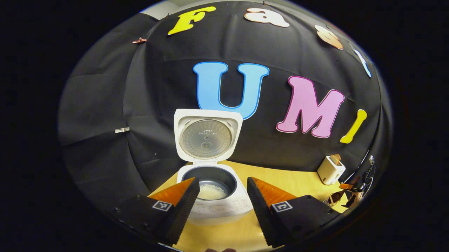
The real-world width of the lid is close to 22.1 centimetres.
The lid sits 36.9 centimetres from the camera.
